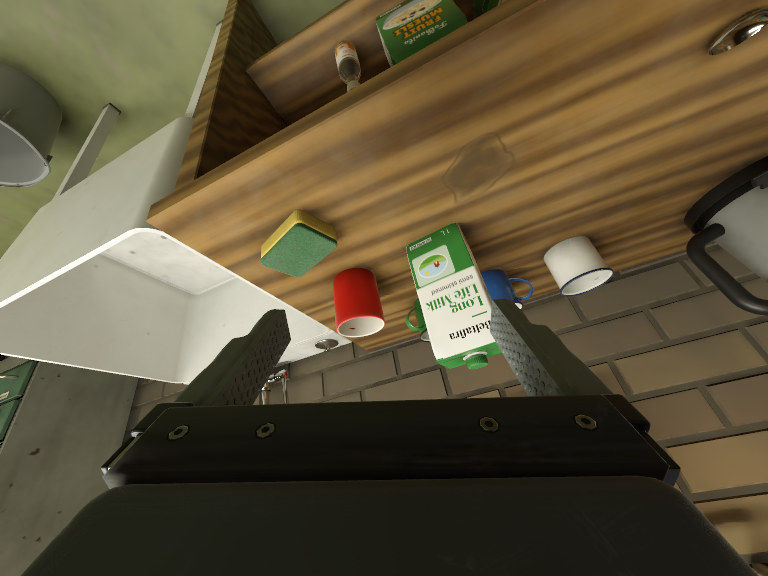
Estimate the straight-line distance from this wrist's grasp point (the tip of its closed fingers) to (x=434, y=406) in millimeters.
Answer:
93

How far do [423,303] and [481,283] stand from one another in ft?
0.271

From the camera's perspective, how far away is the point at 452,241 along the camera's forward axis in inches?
17.08

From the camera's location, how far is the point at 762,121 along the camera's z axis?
386 millimetres

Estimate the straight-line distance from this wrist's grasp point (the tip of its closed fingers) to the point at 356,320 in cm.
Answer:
36.9

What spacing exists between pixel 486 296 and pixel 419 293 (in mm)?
94

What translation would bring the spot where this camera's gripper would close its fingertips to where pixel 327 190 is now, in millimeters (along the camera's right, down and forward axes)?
(-71, -136, 196)

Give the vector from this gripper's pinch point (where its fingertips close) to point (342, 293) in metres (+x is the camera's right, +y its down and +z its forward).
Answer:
(-0.069, -0.009, 0.315)

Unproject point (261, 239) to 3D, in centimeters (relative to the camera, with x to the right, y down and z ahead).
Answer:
(-16.9, -6.7, 40.9)

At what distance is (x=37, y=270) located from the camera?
48.7 cm

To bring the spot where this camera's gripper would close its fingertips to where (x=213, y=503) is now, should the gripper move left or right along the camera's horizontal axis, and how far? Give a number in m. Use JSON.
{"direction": "left", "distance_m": 0.032}

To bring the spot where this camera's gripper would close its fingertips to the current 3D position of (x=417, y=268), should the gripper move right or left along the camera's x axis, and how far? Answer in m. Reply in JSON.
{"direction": "right", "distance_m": 0.048}

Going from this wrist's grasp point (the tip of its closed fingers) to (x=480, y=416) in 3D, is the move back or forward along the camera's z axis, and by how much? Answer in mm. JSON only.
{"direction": "back", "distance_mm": 95}

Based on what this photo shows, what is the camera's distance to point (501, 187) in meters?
0.405

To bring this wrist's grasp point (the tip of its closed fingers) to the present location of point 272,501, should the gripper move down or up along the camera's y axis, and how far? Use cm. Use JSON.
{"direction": "down", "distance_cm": 2.0}

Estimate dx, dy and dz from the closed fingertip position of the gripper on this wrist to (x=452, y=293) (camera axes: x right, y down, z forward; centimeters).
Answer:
(9.1, -1.0, 23.8)

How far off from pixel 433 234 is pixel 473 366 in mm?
203

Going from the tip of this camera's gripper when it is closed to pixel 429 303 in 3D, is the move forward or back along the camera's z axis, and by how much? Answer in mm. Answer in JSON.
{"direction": "forward", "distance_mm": 250}

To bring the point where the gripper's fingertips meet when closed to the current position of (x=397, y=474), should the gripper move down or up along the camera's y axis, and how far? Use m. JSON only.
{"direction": "down", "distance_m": 0.018}

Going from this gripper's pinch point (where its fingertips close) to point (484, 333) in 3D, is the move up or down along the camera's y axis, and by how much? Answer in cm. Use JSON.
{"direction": "down", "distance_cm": 3.8}
